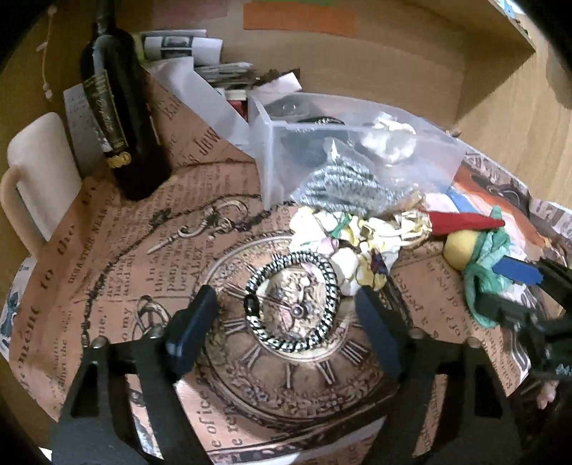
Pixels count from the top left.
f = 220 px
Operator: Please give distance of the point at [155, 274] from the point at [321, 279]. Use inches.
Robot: 4.4 inches
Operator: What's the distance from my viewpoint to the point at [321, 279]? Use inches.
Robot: 5.4 inches
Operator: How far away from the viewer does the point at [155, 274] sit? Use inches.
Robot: 5.1 inches
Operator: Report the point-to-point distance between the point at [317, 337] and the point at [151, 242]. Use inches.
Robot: 5.6 inches
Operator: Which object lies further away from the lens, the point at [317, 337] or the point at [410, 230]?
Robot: The point at [410, 230]
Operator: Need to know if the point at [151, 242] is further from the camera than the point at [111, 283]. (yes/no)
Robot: Yes
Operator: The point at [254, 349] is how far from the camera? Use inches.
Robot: 3.9 inches
